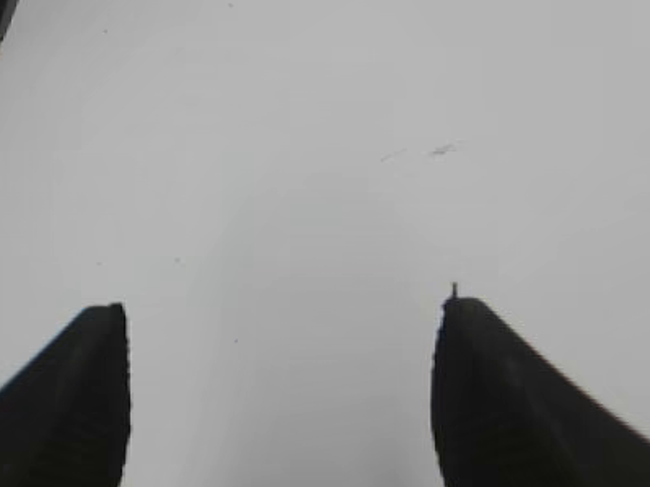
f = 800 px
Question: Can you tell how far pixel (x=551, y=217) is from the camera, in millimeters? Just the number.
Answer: 382

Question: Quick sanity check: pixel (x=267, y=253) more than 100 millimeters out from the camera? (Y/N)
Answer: Y.

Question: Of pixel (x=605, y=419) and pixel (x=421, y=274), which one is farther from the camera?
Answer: pixel (x=421, y=274)

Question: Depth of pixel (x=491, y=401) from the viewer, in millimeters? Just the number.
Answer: 96

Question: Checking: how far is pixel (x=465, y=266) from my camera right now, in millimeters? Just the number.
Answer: 367

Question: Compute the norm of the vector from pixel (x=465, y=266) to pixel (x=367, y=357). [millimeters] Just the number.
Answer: 64

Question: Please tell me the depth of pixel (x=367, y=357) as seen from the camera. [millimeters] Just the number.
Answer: 344

